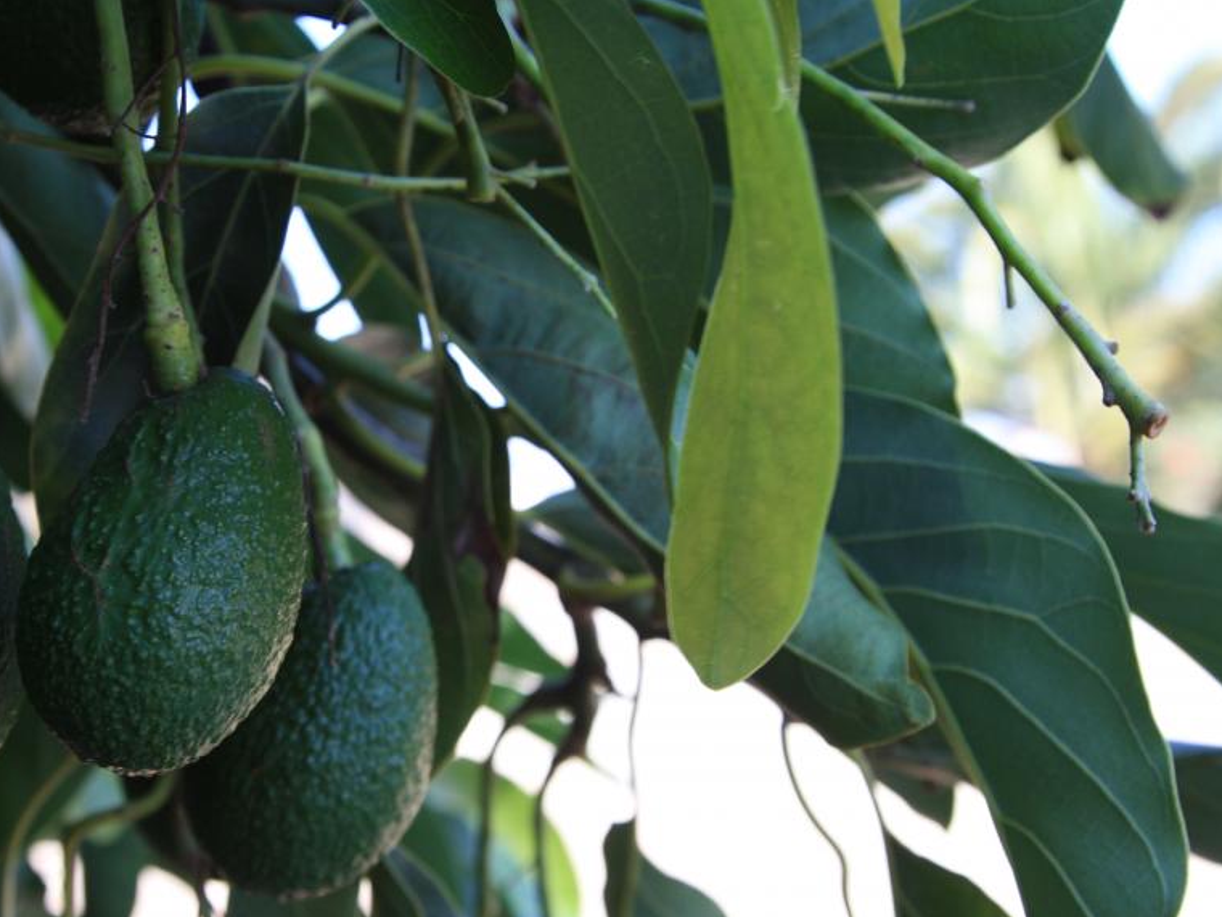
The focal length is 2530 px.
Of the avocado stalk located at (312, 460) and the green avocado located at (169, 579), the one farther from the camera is the avocado stalk.
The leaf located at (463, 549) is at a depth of seventy-three centimetres.
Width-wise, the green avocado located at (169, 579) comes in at six centimetres.
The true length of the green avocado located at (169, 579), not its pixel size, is nine centimetres.
